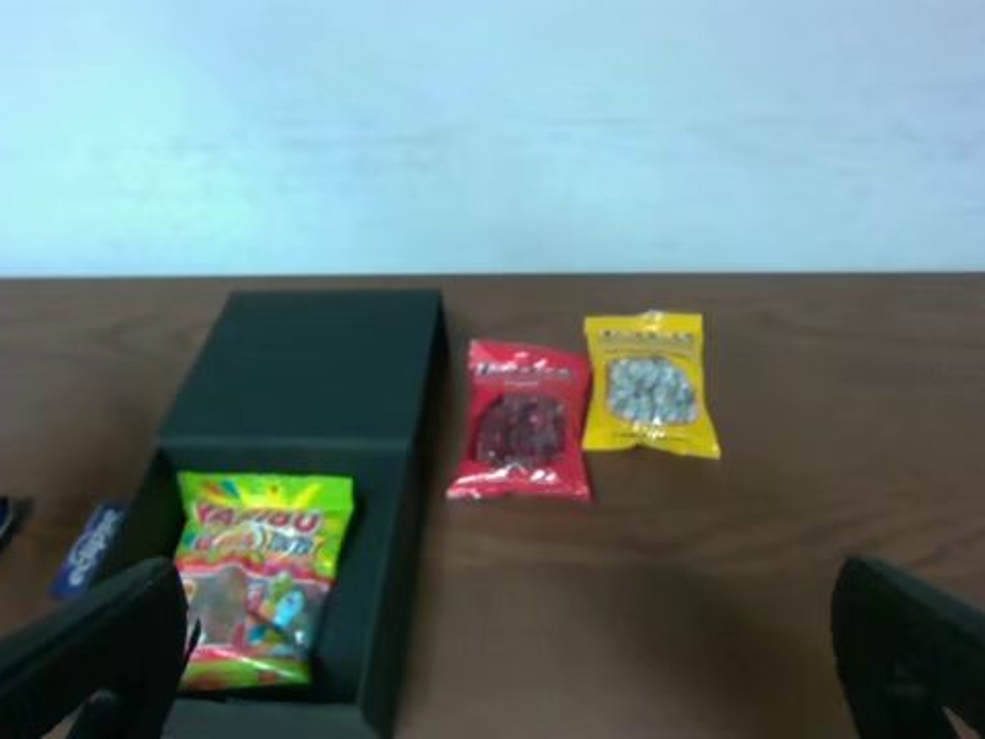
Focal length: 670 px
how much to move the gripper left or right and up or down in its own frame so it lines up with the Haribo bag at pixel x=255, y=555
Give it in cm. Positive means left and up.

(18.2, -26.1)

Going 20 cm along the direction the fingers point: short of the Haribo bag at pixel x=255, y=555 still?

Yes

